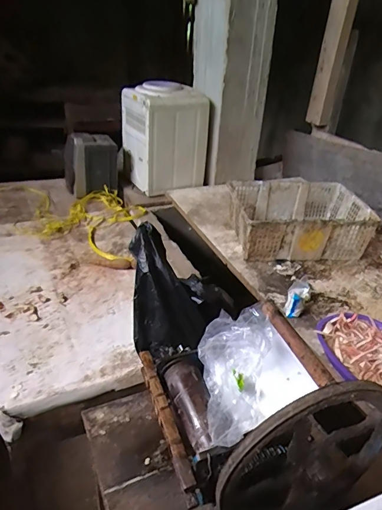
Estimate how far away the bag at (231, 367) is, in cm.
55.6
